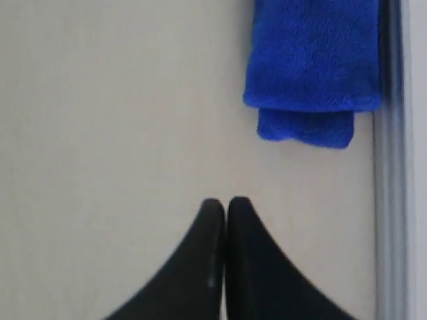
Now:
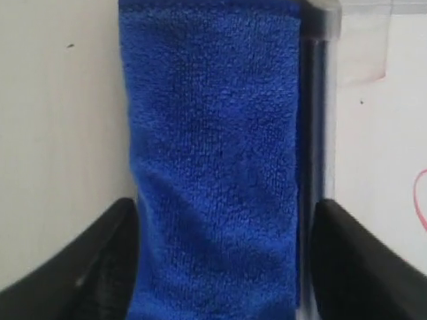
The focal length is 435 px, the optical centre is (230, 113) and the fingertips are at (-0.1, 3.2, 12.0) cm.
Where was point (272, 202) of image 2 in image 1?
out of view
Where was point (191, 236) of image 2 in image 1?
out of view
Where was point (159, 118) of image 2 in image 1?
out of view
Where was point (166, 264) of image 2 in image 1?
[283, 12]
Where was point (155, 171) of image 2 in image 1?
out of view
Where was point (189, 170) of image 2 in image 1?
out of view
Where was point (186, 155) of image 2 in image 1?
out of view
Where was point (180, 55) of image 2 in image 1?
out of view
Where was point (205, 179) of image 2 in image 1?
out of view
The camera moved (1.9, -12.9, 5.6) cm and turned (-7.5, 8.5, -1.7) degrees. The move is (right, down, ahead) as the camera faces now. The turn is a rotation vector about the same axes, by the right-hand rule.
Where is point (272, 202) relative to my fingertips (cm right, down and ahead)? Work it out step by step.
Same point in image 1: out of view, so can't triangulate
Depth by eye: about 15.9 cm
Right of the camera = (x - centre x) * depth / focal length = (272 - 230) * 15.9 / 435 = 1.5 cm
Down from the camera = (y - centre y) * depth / focal length = (202 - 113) * 15.9 / 435 = 3.3 cm
Offset = (right, down, depth) - fingertips = (1.5, 3.3, 15.9) - (-0.1, 3.2, 12.0) = (1.6, 0.1, 3.9) cm
Between the fingers? no
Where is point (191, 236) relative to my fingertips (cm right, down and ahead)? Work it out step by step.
Same point in image 1: out of view, so can't triangulate
Depth by eye: about 15.2 cm
Right of the camera = (x - centre x) * depth / focal length = (191 - 230) * 15.2 / 435 = -1.4 cm
Down from the camera = (y - centre y) * depth / focal length = (236 - 113) * 15.2 / 435 = 4.3 cm
Offset = (right, down, depth) - fingertips = (-1.4, 4.3, 15.2) - (-0.1, 3.2, 12.0) = (-1.3, 1.1, 3.2) cm
Between the fingers? no
